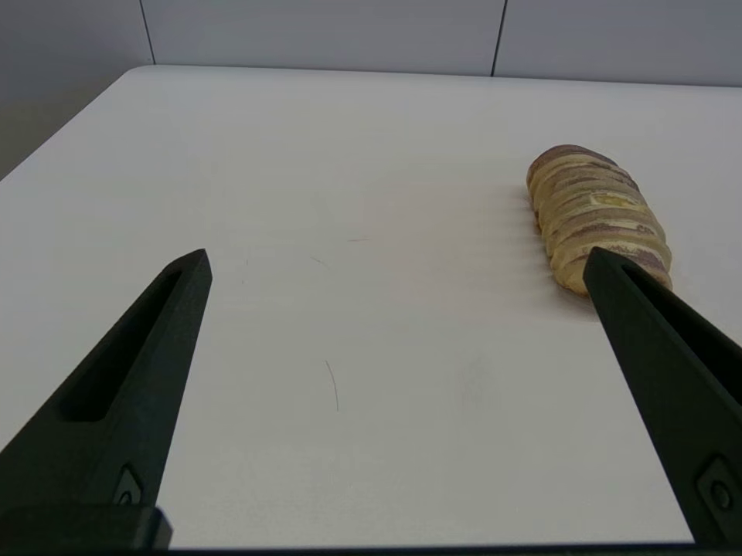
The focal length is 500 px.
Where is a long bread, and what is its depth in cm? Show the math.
Location: (596, 214)
Endpoints: (542, 242), (648, 205)
Span in pixels = sqrt((648 - 542)**2 + (242 - 205)**2) = 112 px
Real span ~ 6.6 cm
Depth = focal length * real span / span in pixels = 500 * 6.6 / 112 = 29.5 cm
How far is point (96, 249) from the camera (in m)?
0.323
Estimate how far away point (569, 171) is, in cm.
33.2
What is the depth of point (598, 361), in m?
0.264
